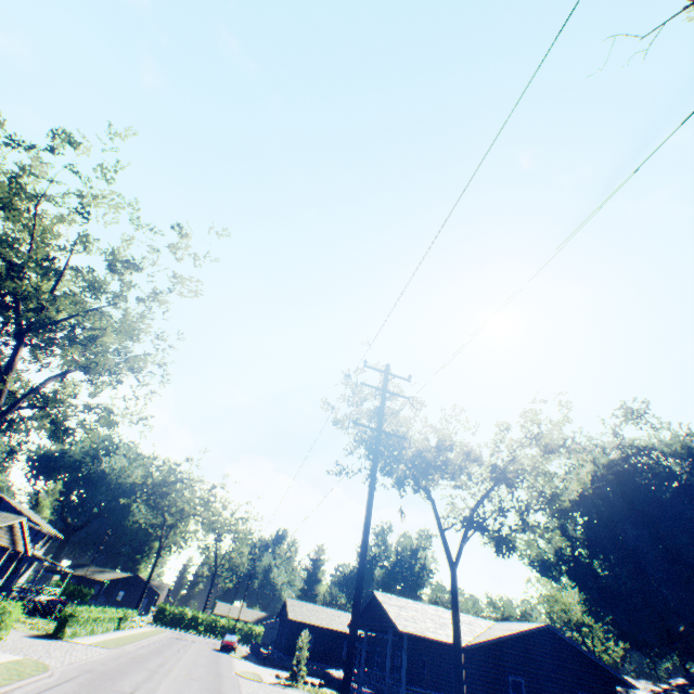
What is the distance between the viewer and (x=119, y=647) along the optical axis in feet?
85.9

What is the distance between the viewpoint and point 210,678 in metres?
22.8

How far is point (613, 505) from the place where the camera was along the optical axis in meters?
32.8

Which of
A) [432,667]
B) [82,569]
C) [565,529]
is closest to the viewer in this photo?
[432,667]

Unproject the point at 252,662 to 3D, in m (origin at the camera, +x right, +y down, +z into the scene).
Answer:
(-10.26, 34.07, 37.53)

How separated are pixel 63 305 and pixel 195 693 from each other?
2070 cm

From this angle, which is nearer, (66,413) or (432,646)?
(66,413)

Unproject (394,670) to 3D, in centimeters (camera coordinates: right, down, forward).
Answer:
(418, 2865, 3072)

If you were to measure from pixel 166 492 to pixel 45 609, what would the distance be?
22.3m

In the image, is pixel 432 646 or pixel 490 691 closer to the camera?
pixel 490 691

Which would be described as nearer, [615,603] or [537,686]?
[537,686]

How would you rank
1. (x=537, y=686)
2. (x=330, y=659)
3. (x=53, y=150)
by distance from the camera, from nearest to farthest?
(x=53, y=150) < (x=537, y=686) < (x=330, y=659)

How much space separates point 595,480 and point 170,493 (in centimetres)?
5752

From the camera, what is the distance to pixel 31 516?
46938 millimetres

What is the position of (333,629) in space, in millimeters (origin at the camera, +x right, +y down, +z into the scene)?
(-1666, 34725, 42656)

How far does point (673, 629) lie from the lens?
30.6 meters

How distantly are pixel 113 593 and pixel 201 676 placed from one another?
69867mm

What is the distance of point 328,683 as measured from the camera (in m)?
32.2

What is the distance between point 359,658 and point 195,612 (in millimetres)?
39270

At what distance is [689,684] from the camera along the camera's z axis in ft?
42.5

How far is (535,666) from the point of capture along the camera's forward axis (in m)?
22.5

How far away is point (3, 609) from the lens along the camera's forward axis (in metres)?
15.9

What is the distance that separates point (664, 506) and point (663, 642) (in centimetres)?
1110
